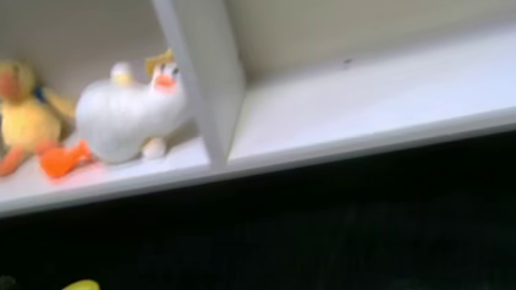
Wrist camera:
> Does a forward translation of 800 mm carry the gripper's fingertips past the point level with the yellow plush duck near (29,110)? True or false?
true
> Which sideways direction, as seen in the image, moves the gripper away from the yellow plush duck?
right
